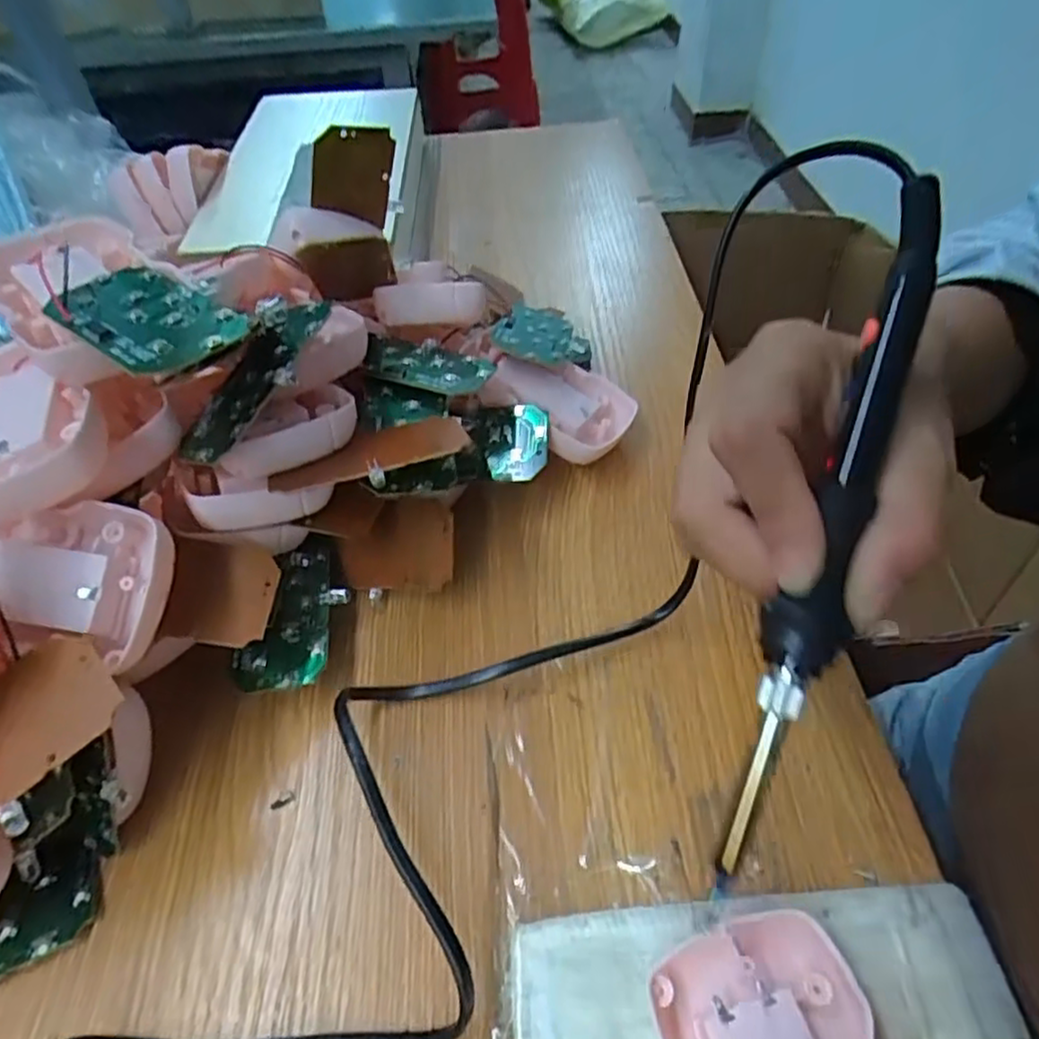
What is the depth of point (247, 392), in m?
0.24
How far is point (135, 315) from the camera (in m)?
0.22
